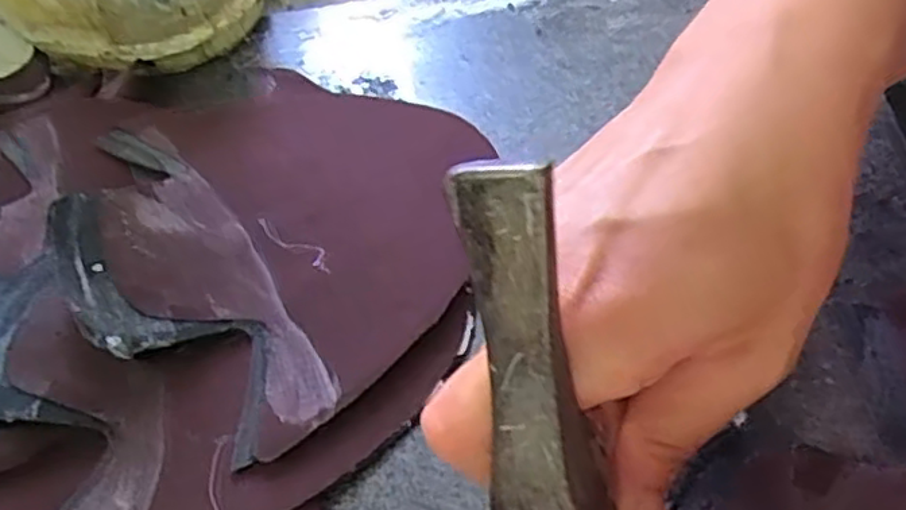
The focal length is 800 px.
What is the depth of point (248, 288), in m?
0.327
